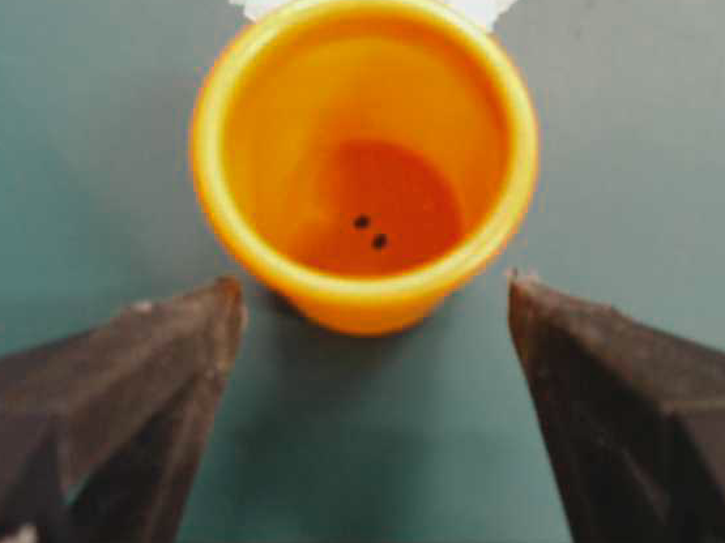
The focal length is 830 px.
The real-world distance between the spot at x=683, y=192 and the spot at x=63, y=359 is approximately 15.9 centimetres.
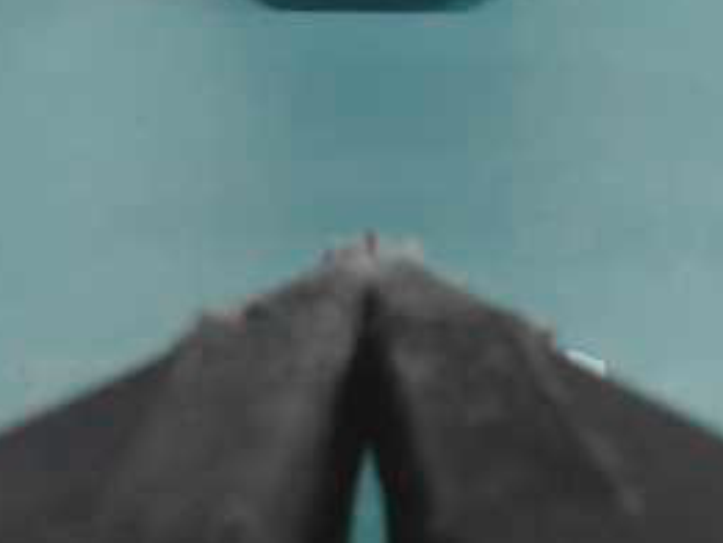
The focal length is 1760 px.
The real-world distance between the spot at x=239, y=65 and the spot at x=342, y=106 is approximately 5.1 centimetres.
